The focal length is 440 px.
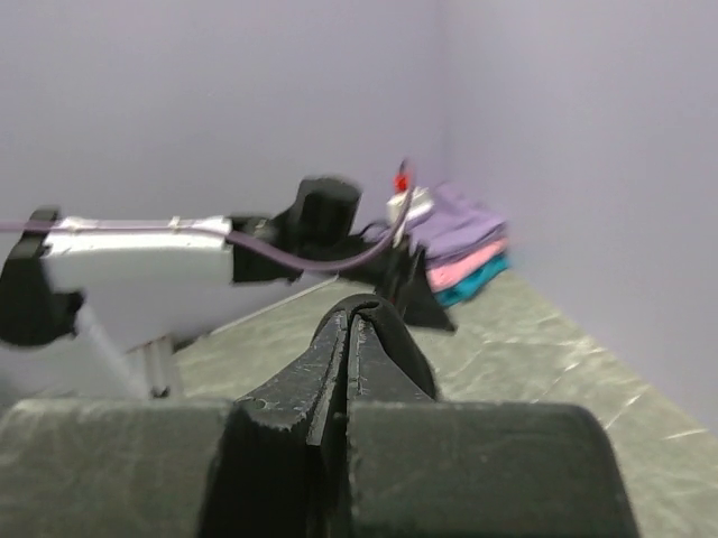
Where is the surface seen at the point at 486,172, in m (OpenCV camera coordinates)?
(0.246, -0.197, 0.918)

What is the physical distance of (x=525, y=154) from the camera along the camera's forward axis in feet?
2.601

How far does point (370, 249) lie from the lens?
51.2cm

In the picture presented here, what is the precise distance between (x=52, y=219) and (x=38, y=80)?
0.306m

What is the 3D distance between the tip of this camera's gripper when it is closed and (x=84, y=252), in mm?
400

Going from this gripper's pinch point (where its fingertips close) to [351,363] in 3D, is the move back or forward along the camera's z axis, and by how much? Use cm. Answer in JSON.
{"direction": "back", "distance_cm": 5.1}

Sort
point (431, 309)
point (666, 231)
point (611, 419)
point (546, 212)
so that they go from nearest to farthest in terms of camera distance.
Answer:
point (431, 309) → point (666, 231) → point (611, 419) → point (546, 212)

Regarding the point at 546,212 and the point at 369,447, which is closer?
the point at 369,447

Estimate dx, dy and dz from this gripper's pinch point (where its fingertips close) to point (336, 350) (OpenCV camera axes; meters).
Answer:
(-0.002, 0.002, -0.043)

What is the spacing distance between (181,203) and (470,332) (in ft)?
1.943

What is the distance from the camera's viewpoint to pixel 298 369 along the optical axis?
93 mm

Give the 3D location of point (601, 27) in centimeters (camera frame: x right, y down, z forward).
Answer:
(30.7, -31.4, 57.3)

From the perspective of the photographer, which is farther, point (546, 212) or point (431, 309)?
point (546, 212)

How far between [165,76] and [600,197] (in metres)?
0.705

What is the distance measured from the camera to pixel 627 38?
54.8 cm

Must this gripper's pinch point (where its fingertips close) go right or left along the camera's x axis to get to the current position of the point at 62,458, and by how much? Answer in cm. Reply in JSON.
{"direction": "left", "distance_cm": 1.7}

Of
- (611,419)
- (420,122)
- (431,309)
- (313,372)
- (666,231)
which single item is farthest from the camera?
(420,122)

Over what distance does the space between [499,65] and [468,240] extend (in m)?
0.336

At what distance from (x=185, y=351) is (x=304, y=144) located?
0.489 m

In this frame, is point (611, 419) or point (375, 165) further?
point (375, 165)

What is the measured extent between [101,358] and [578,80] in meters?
0.744

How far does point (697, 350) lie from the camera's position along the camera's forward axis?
0.616m

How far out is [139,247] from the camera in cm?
44.9

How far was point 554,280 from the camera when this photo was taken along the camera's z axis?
0.842 metres

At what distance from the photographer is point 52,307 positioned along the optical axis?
17.73 inches

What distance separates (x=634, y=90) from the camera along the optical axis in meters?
0.564

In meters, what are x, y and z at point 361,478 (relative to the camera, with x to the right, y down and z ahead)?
(0.000, 0.015, 0.031)
